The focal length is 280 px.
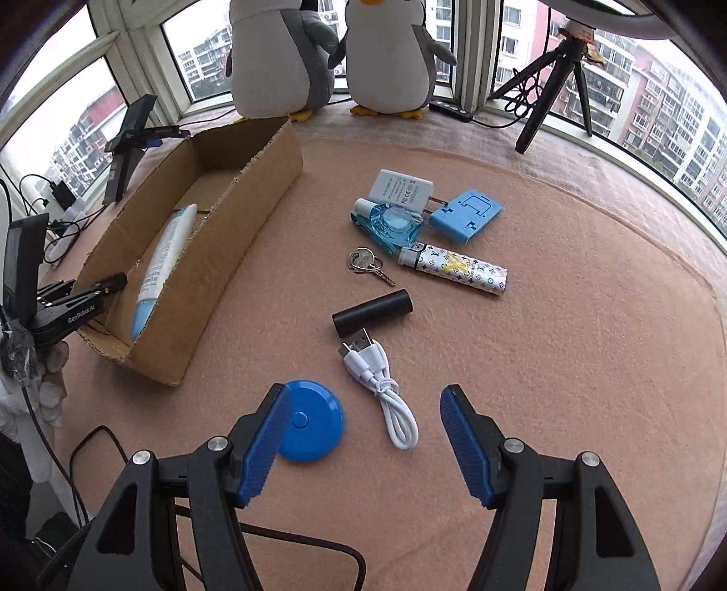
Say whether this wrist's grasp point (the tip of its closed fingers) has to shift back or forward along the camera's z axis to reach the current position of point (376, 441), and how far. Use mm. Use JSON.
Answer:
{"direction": "forward", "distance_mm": 29}

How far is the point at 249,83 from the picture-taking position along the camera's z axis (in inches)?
11.18

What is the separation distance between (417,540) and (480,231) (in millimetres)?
229

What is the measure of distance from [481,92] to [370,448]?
44.5 cm

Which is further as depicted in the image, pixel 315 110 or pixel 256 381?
pixel 315 110

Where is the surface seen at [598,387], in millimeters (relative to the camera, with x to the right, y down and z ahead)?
(171, 55, 146)

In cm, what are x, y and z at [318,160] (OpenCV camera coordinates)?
(-5.2, -16.9, 27.9)

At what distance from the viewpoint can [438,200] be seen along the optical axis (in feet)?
0.721

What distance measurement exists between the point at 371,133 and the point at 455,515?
1.268ft

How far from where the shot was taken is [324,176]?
26.1 cm

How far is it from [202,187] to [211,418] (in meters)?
0.270

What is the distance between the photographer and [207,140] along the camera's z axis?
10.25 inches

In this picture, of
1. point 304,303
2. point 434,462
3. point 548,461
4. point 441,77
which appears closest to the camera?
point 548,461

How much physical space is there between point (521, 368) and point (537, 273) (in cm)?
7.6

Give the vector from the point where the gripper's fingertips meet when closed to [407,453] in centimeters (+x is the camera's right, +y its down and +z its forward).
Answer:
(2.5, 4.8, 2.2)

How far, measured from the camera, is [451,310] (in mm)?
185

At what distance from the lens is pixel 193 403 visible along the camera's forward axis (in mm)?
178

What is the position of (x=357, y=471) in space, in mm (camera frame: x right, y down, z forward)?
(-4, 97, 151)

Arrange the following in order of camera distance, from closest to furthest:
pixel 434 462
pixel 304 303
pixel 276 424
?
pixel 276 424, pixel 434 462, pixel 304 303

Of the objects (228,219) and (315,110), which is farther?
(315,110)

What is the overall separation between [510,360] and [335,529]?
15.6cm

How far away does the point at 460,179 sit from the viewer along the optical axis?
0.781 feet

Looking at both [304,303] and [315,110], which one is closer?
[304,303]

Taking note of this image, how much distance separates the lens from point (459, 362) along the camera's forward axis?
17.1 centimetres

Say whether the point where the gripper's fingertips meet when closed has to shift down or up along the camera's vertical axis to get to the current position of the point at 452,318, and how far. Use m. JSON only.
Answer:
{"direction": "up", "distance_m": 0.032}

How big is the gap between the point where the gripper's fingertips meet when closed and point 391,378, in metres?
0.046

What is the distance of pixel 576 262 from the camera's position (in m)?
0.183
